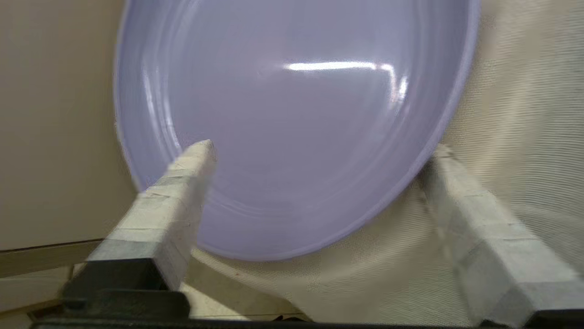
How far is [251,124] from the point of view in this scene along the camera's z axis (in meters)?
0.17

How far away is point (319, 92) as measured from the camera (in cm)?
16.2

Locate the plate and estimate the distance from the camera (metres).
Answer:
[296, 114], 0.165 metres

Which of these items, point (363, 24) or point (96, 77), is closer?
point (363, 24)

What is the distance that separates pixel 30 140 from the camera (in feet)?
0.62

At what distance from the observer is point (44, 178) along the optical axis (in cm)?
19.8

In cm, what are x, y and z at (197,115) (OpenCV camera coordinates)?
(-6.2, -3.2, 18.8)

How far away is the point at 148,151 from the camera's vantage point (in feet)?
0.63

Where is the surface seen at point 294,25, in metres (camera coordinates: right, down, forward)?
(0.000, -0.076, 0.158)

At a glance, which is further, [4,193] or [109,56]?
[109,56]

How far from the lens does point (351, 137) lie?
0.15m

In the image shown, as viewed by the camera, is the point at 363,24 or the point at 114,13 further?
the point at 114,13

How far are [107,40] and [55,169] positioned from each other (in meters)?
0.10

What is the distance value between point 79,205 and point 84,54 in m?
0.11

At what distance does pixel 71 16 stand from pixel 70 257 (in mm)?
173

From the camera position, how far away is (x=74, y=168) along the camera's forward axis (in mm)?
212

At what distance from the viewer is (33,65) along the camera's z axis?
0.611 feet

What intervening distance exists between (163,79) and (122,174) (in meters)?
0.10
